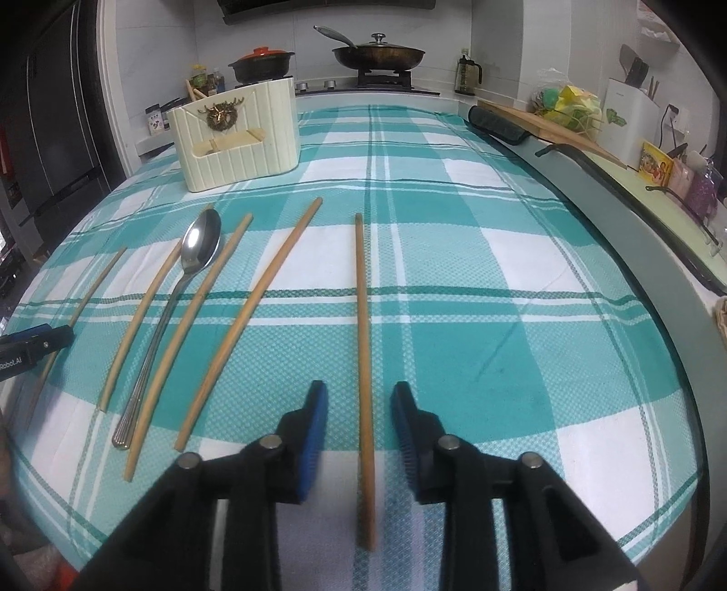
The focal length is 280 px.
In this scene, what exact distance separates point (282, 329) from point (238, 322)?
2.7cm

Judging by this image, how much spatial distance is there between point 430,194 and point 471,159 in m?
0.161

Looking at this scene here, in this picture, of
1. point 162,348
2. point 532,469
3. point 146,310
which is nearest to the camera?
point 532,469

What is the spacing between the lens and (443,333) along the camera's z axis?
0.490 ft

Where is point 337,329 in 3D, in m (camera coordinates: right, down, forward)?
(-0.012, 0.008, 0.153)

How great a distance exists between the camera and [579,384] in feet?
0.392

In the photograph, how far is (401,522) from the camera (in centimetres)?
8.8

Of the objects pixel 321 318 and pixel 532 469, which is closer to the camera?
pixel 532 469

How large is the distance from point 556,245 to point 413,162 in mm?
209

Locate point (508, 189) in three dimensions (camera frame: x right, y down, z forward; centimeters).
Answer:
(18.0, -15.0, 27.7)

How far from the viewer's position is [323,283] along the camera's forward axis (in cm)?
17.6

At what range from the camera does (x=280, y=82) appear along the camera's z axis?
22.2 cm

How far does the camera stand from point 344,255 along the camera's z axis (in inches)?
7.69

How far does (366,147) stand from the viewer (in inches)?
14.34

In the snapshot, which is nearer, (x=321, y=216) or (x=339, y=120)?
(x=321, y=216)

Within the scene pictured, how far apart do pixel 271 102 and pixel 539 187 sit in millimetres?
357

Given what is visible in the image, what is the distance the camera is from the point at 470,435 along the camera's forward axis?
0.111m
